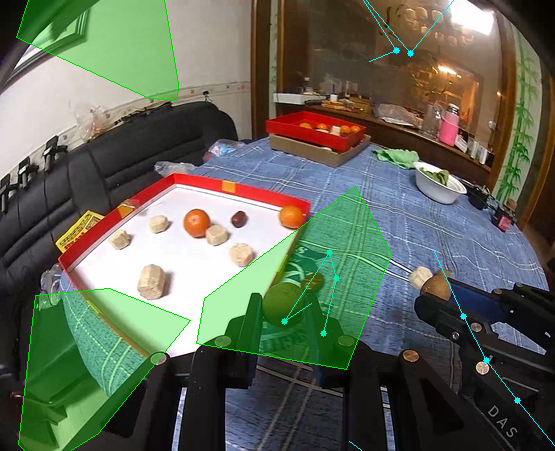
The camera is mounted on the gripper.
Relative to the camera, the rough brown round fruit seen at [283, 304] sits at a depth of 0.110 m.
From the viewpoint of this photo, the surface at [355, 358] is 0.068 m away.
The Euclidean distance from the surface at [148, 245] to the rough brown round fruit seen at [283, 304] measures 0.220 m.
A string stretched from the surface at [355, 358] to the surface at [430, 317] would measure 0.074 m.
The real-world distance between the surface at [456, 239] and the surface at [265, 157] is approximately 0.466 m.
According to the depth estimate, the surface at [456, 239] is 0.291 m from the camera.
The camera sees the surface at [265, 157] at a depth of 0.504 m.
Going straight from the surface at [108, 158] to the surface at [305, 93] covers 1.114 m.
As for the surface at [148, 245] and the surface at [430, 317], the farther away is the surface at [148, 245].
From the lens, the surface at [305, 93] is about 0.970 m away.
